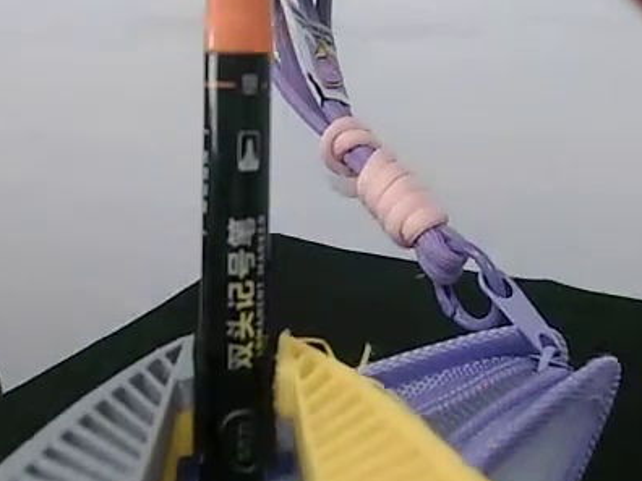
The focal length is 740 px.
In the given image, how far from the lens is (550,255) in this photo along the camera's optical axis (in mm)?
601

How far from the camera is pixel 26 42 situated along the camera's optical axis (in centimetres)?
80.8

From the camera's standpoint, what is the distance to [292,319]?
1.918 feet

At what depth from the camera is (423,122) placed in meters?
0.61

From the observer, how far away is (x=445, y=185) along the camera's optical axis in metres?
0.63

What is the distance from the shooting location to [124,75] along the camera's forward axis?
29.83 inches

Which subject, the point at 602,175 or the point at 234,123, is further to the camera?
the point at 602,175

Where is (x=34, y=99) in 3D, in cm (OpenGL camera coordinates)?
(-33.9, 16.6, -84.3)

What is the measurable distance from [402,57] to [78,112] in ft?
1.33

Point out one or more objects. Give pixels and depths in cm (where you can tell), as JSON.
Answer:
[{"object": "marker", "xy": [235, 277], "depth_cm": 12.0}, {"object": "pouch", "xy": [500, 402]}]

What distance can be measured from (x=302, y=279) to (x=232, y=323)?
521 millimetres

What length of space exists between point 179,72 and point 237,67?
636 mm

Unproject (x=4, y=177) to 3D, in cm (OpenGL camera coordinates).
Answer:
(-41.3, 8.1, -93.3)

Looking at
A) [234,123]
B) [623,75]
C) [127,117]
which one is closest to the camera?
[234,123]

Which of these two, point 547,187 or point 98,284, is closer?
point 547,187

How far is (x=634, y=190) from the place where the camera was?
54.5cm

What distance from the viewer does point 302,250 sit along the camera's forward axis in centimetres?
69.5

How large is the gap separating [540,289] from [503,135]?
122 mm
